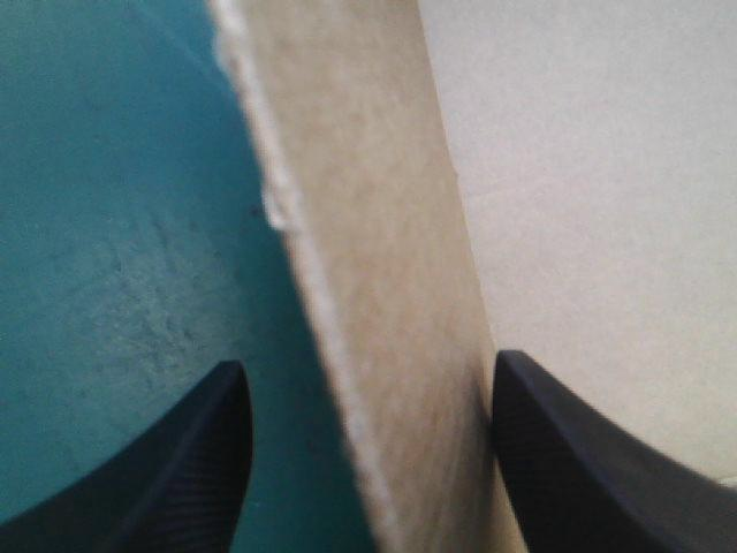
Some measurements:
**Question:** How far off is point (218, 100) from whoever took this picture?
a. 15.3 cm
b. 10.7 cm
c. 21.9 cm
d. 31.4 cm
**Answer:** a.

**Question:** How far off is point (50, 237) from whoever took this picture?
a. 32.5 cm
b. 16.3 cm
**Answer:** b.

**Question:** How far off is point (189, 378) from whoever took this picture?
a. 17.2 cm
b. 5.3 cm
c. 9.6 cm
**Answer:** a.

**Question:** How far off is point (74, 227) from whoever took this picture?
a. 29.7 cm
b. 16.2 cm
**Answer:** b.

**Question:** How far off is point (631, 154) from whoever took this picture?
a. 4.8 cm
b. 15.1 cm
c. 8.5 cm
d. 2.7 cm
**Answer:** b.

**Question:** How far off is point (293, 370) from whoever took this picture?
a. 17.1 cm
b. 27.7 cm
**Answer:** a.

